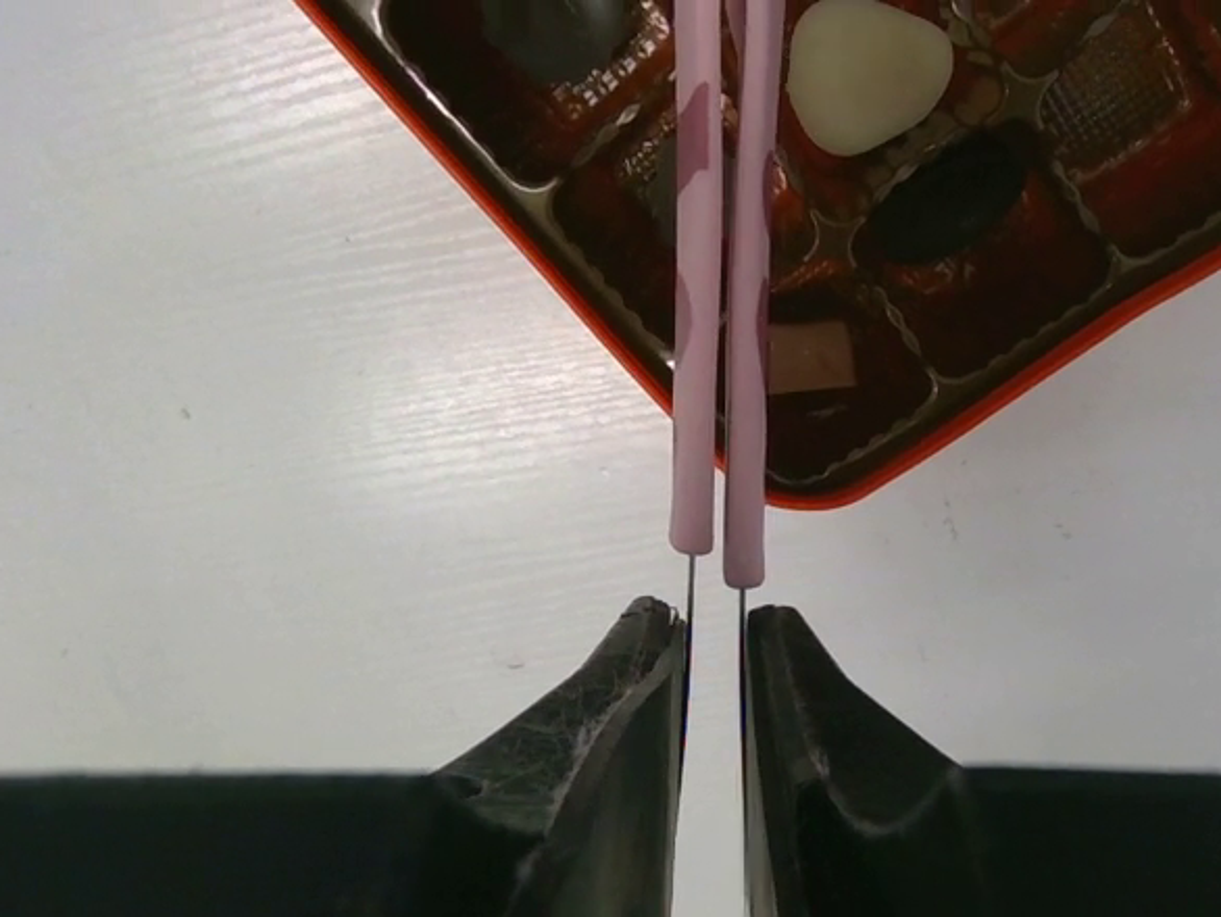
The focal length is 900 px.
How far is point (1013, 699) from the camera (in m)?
0.316
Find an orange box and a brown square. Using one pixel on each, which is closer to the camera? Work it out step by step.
Orange box: at (544, 232), depth: about 17.9 cm
Brown square: at (811, 361), depth: about 20.5 cm
Comparison: 17.9 < 20.5
Closer: orange box
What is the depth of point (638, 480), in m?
0.272
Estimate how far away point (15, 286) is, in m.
0.244
